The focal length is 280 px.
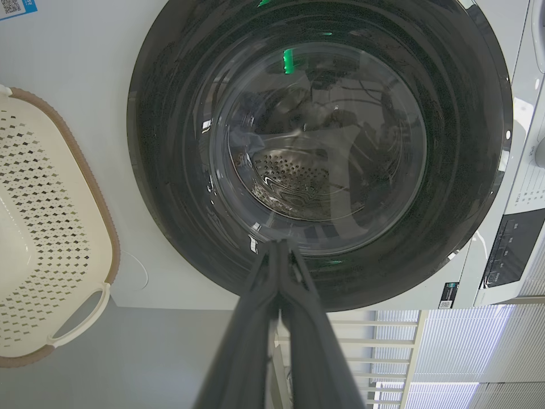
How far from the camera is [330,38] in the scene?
0.974 feet

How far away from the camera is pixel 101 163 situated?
0.408 m

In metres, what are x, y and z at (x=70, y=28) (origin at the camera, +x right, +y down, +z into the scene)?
(-0.239, -0.208, 0.321)

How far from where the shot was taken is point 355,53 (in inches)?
11.94

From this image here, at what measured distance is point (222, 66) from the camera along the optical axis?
30.5 centimetres

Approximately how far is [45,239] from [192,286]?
23.9 cm

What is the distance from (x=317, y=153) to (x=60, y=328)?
39.3cm

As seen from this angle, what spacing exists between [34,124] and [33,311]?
0.241 meters

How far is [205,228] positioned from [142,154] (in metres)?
0.126

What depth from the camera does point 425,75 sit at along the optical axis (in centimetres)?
29.1

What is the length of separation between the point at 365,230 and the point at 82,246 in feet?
1.408

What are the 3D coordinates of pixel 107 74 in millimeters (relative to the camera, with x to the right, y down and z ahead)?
(-205, -161, 341)

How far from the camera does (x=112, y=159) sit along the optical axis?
1.315 feet

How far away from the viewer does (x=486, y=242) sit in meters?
0.381

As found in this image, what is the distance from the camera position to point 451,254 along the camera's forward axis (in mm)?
357

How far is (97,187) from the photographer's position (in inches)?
16.15

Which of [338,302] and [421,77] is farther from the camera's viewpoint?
[338,302]

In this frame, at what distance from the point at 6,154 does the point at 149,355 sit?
57.0 cm

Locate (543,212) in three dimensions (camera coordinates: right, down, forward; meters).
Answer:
(0.372, 0.012, 0.353)

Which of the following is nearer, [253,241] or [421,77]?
[421,77]
